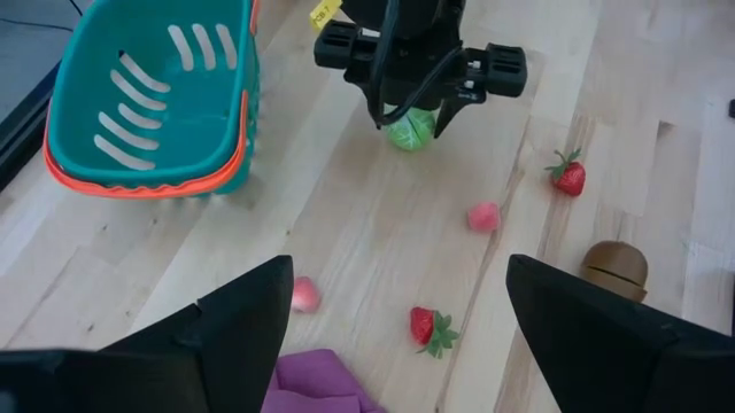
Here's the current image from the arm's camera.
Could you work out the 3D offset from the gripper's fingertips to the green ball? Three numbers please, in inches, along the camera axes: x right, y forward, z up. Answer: (1.3, 10.6, 3.9)
